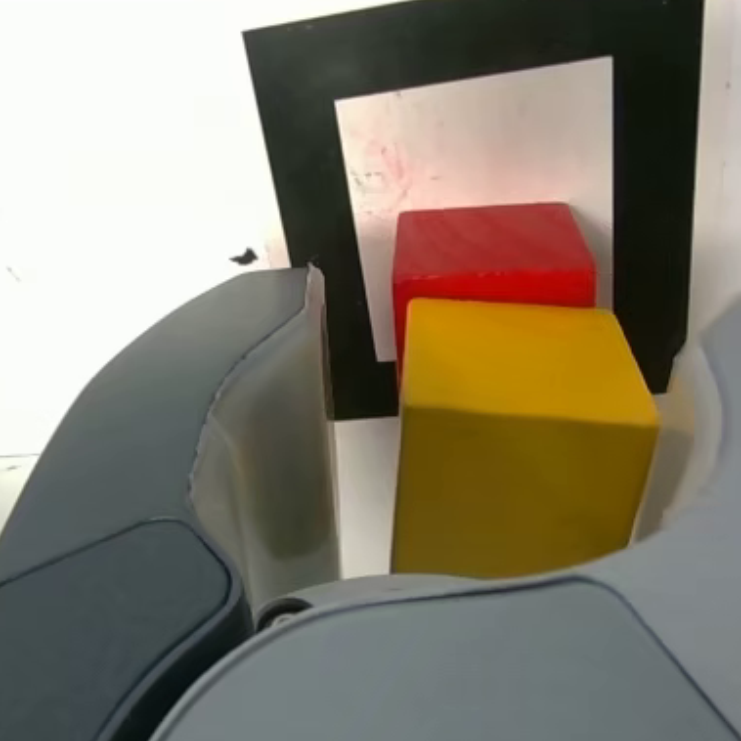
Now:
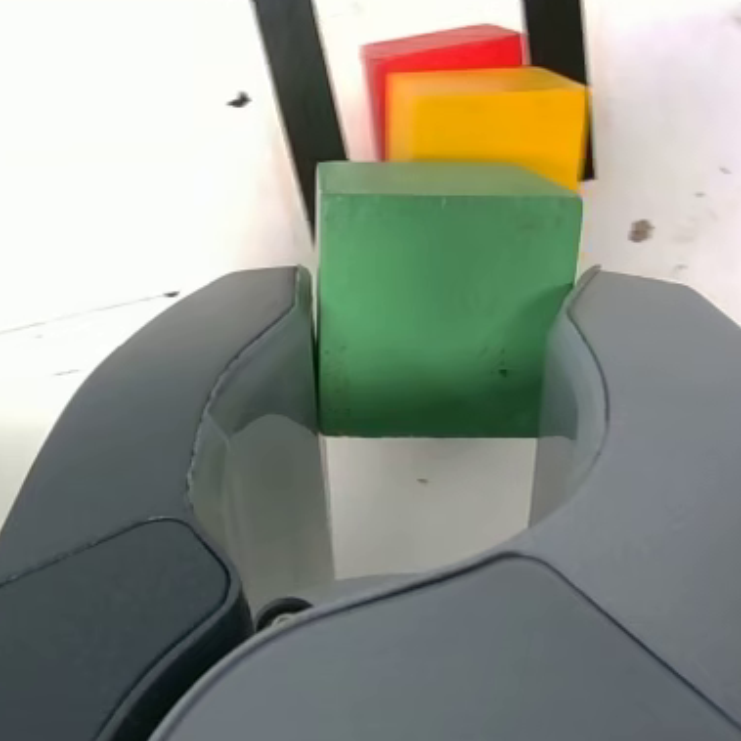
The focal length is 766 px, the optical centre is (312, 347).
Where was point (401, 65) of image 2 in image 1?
[431, 289]
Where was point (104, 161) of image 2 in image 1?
[86, 304]
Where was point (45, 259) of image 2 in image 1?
[20, 394]
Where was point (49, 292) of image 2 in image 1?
[23, 427]
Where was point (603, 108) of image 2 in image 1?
[705, 315]
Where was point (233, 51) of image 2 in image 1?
[241, 203]
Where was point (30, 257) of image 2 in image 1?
[3, 390]
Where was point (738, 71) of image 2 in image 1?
out of view
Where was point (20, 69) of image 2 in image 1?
out of view
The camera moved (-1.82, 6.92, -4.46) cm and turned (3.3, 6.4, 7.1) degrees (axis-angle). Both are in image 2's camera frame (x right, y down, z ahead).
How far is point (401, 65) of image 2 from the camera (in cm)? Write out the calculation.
Same point in image 1: (431, 289)
Lens distortion: small
Without the rotation = (431, 289) rotated by (-3.3, -6.4, -7.1) degrees = (339, 325)
Disparity in y = 325 - 65 = 260 px
Pixels from centre = 325 - 347 = -22 px
Depth = (focal length * move down - pixels from centre * move ahead) / disparity = (766 * 6.92 - (-22) * (-4.46)) / 260 = (5300.72 - 98.12) / 260 = 5202.6 / 260 = 20.0 cm
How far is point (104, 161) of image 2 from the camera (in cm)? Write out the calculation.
Same point in image 1: (86, 304)
Lens distortion: small
Without the rotation = (86, 304) rotated by (-3.3, -6.4, -7.1) degrees = (-11, 382)
Disparity in y = 382 - 161 = 221 px
Pixels from centre = 382 - 347 = 35 px
Depth = (focal length * move down - pixels from centre * move ahead) / disparity = (766 * 6.92 - 35 * (-4.46)) / 221 = (5300.72 - (-156.1)) / 221 = 5456.82 / 221 = 24.7 cm
